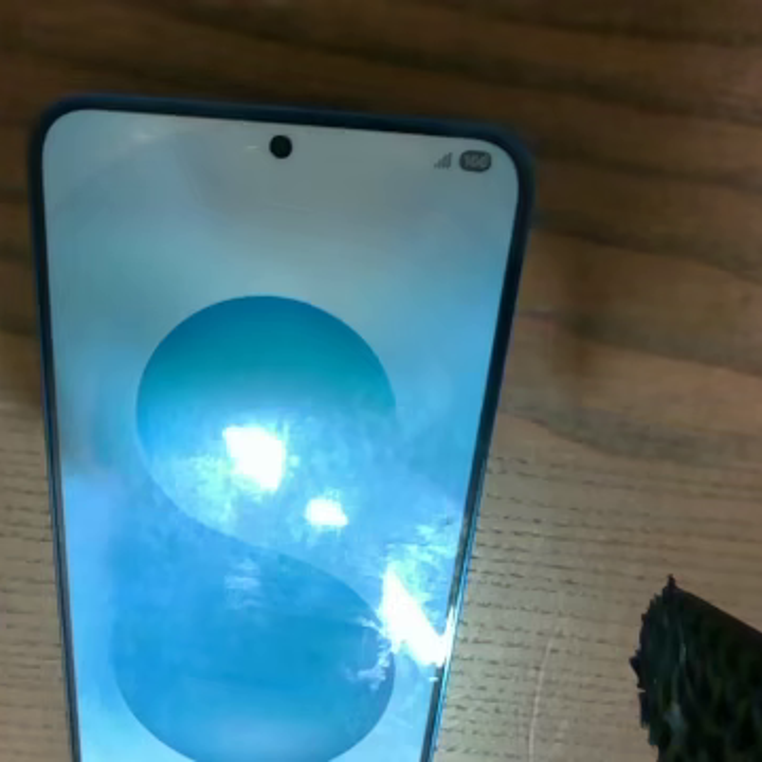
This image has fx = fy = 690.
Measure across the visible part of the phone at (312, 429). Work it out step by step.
Real size: about 7.5 cm
Endpoints: (47, 429), (490, 429)
Size in the image = 490 - 47 = 443 px
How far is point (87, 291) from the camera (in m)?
0.11
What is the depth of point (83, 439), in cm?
11.8
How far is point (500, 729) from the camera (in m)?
0.15
